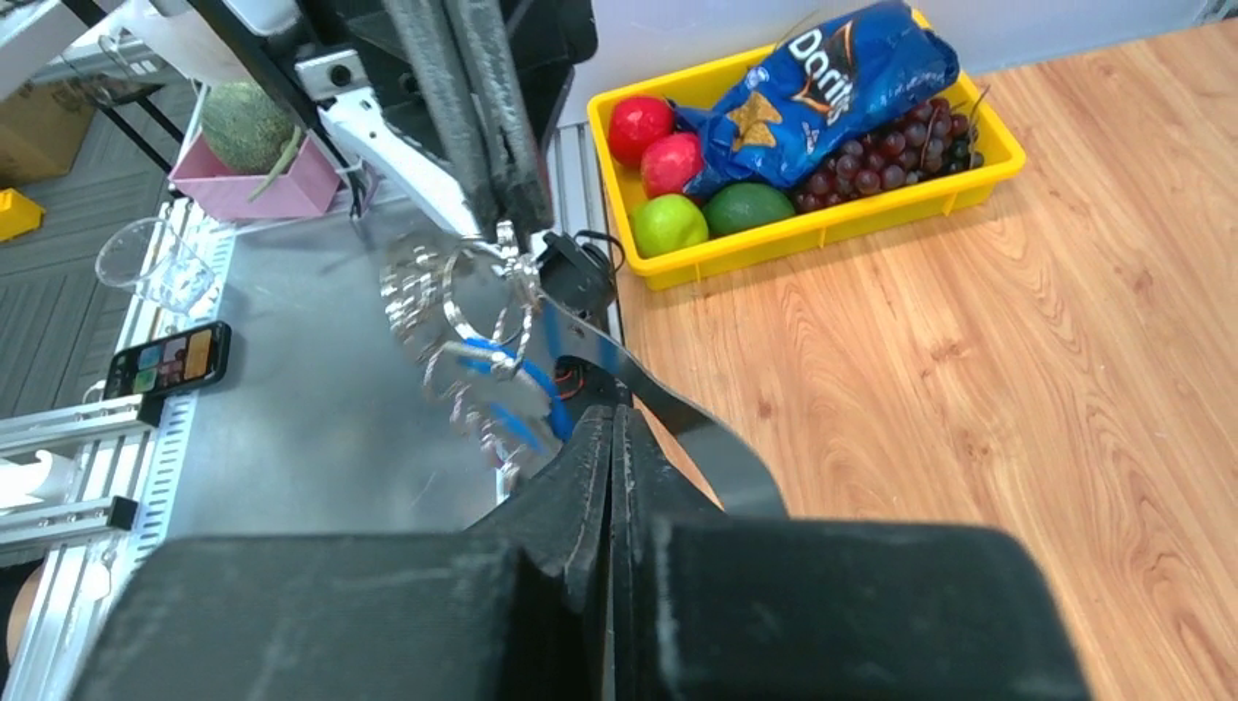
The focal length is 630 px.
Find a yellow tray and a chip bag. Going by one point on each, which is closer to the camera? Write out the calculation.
Yellow tray: pixel (694, 86), depth ~ 70.5 cm
Chip bag: pixel (840, 81), depth ~ 59.7 cm
Comparison: 59.7 < 70.5
Closer: chip bag
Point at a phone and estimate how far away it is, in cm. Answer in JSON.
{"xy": [178, 364], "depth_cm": 68.3}
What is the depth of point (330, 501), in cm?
58.7
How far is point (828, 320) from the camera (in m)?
0.583
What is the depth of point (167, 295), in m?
0.706
